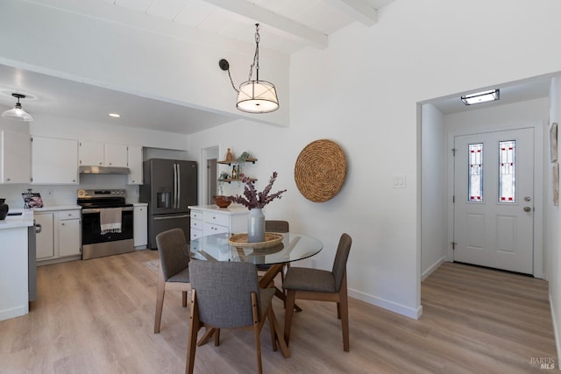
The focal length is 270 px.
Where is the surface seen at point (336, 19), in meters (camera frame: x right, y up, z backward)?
(0.56, 1.69, -2.73)

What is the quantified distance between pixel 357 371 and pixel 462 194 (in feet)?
11.5

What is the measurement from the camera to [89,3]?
2141 millimetres

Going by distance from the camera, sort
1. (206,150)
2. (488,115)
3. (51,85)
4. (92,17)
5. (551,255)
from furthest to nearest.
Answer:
1. (206,150)
2. (488,115)
3. (51,85)
4. (551,255)
5. (92,17)

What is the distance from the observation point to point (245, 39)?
300 cm

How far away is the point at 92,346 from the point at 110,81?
2.09 meters

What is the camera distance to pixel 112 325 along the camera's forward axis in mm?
2352

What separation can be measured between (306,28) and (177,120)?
278cm

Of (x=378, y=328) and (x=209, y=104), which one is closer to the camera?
(x=378, y=328)

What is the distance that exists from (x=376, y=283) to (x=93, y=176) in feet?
16.4

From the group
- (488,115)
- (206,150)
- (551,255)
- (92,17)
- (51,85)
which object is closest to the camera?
(92,17)

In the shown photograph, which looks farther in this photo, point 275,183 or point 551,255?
point 275,183

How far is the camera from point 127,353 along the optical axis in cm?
196

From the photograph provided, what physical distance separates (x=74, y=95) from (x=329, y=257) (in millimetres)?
3711

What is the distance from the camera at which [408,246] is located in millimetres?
2482

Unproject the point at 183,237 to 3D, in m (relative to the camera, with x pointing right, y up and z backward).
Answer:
(-0.92, -0.48, -2.57)

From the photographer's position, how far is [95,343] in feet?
6.83

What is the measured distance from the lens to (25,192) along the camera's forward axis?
4.23 meters

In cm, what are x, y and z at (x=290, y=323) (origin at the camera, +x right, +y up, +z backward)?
(8, -102, -203)

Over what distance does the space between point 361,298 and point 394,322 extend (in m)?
0.49

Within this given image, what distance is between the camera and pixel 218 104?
9.43ft

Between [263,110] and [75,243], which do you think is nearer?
[263,110]

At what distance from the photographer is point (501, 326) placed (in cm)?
231
